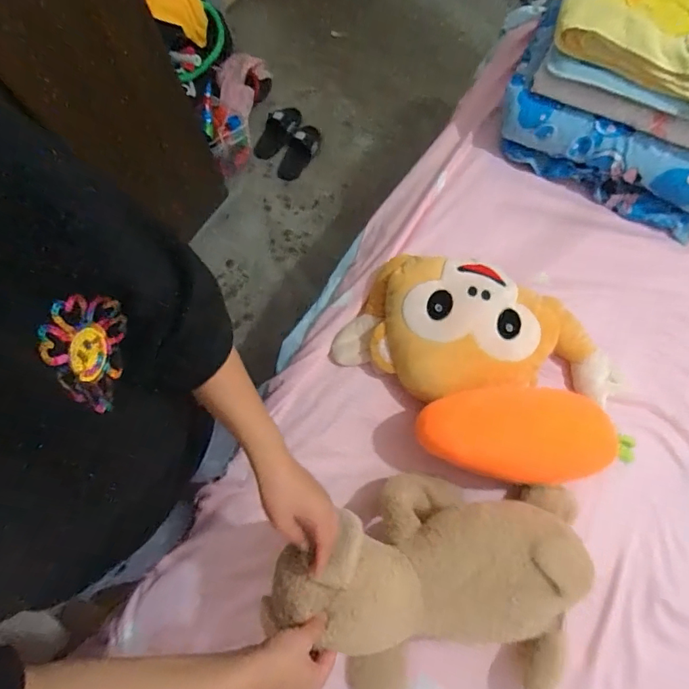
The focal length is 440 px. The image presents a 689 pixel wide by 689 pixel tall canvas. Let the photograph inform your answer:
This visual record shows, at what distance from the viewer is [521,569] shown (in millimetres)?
560

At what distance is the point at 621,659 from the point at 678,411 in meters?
0.423

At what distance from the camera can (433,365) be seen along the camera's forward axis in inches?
29.76

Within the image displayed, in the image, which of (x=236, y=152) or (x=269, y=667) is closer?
(x=269, y=667)

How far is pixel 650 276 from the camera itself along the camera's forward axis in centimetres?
88.5

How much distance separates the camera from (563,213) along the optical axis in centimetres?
92.7

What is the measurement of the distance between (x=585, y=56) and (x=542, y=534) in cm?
79.8

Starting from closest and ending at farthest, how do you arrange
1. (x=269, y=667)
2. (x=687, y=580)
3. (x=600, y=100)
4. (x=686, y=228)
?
(x=269, y=667) → (x=687, y=580) → (x=600, y=100) → (x=686, y=228)

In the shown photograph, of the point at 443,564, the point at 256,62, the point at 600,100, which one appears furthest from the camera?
the point at 256,62

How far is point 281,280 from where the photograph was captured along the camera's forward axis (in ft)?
5.256

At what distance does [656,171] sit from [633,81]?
0.177 meters

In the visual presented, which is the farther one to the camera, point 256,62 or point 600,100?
point 256,62

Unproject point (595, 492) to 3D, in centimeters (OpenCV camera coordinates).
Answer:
(42.8, 25.3, 75.6)

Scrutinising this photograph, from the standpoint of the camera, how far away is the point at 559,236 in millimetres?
905

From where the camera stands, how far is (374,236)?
0.989 metres

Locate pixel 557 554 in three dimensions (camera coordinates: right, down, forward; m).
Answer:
(0.274, 0.269, 0.570)

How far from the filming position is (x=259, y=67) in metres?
1.860

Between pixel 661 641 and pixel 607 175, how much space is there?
0.836 m

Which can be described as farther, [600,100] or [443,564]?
[600,100]

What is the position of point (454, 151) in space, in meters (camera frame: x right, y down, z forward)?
(0.248, -0.437, 1.003)

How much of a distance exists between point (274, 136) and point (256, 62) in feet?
1.381

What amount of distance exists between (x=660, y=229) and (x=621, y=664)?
0.806 m

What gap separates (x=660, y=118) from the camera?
0.794 meters
